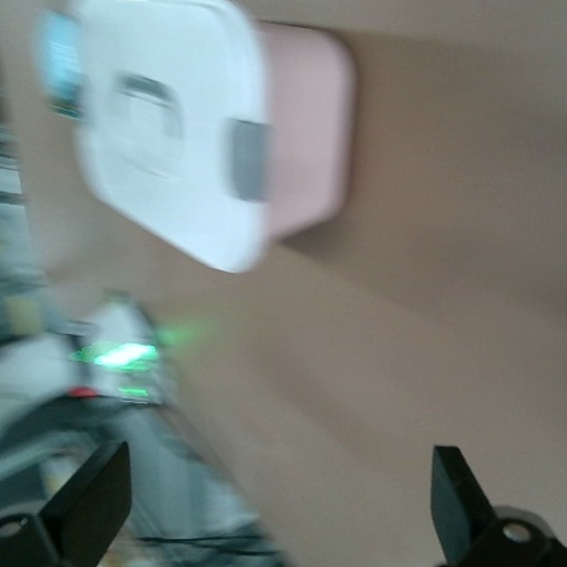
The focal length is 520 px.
> Move the end effector until it points at the box @ [177, 121] — how far in each direction, sideways and vertical?
A: 111 mm left and 155 mm down B: 111 mm right and 155 mm down C: 111 mm right and 155 mm up D: 111 mm left and 155 mm up
D
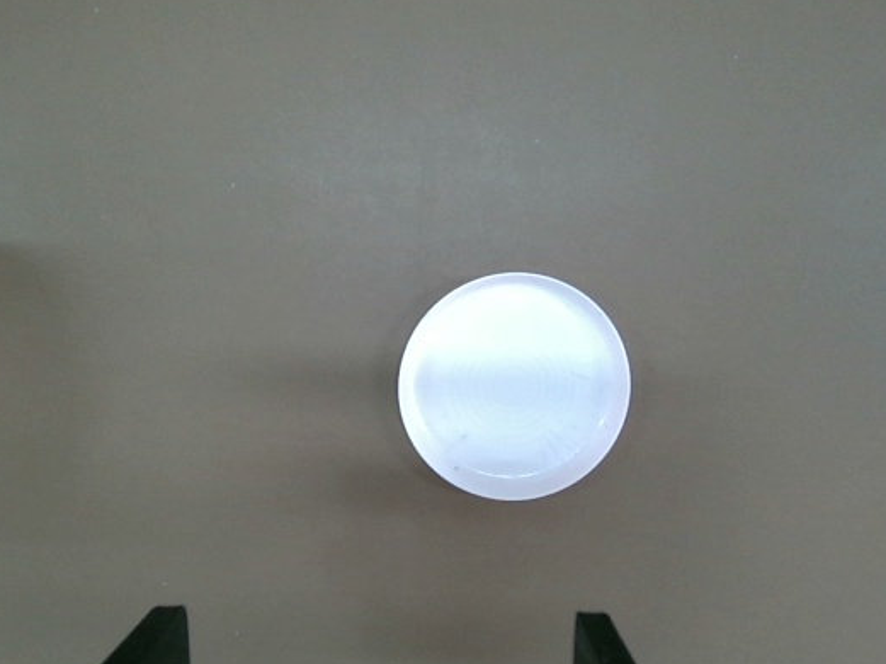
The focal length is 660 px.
> Move the end effector until it points at the white plate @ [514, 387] — how far in each direction, sideways and vertical?
A: 82 mm right and 16 mm up B: 82 mm left and 16 mm up
A
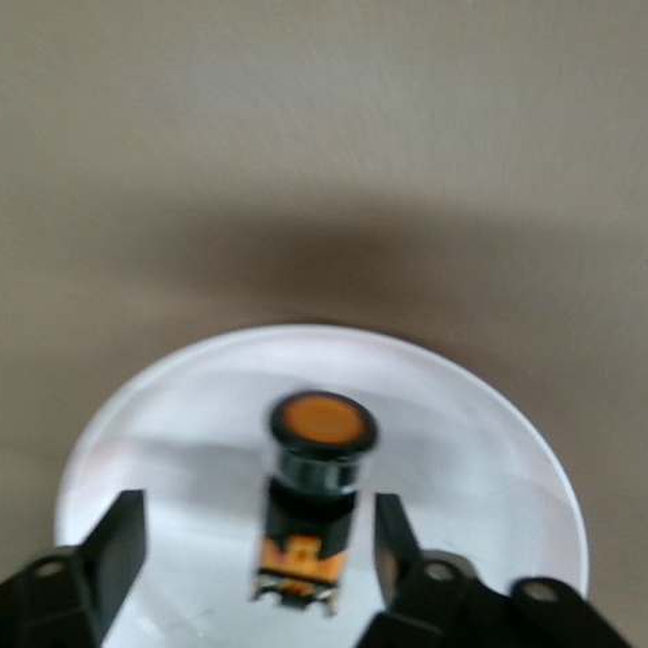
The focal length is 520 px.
> Move the end effector until it points at the orange switch @ [319, 500] — how far in each direction, sideways and vertical?
17 mm right and 11 mm up.
